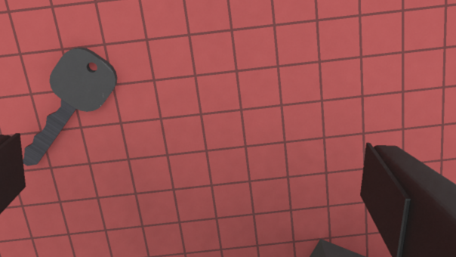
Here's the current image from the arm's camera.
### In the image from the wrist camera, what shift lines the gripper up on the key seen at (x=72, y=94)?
5.2 cm to the left, then 0.3 cm up

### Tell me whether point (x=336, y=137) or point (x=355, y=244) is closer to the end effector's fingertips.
point (x=336, y=137)

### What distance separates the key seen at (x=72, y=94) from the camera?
17.1 cm

